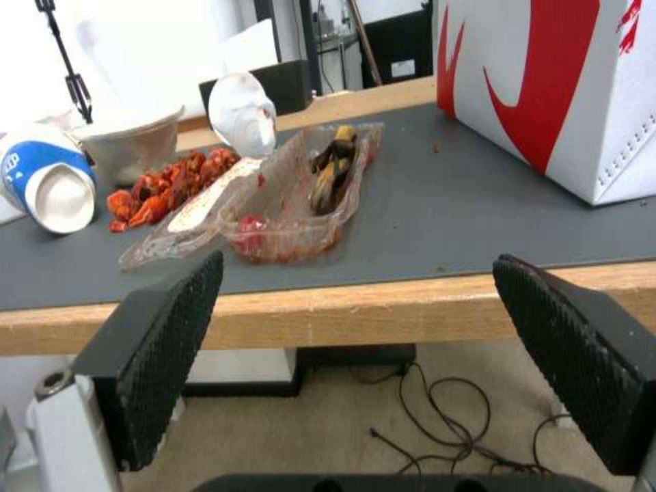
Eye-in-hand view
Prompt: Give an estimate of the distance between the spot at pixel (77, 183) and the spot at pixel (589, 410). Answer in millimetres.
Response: 453

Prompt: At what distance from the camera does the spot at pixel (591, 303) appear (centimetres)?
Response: 8.1

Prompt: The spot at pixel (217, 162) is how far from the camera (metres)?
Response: 0.403

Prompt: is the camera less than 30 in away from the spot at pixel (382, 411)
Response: No.

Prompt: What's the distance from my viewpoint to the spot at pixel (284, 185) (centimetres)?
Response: 32.0

